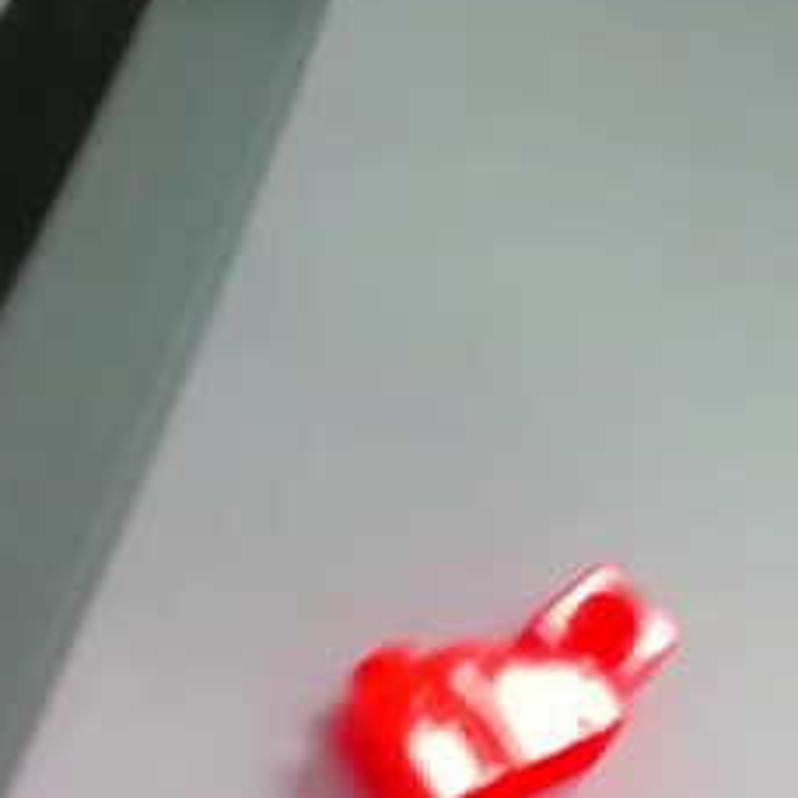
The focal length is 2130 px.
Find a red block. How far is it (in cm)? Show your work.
Position in the image: (460, 733)
Endpoints: (487, 642), (554, 785)
Apparent span = √((554 - 487)² + (785 - 642)²) = 158 px
Real span ≈ 2.0 cm
Distance from the camera = focal length · real span / apparent span = 2130 · 2.0 / 158 = 27.0 cm
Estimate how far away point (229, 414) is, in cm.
30.7
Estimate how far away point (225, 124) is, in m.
0.132
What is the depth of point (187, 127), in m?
0.131
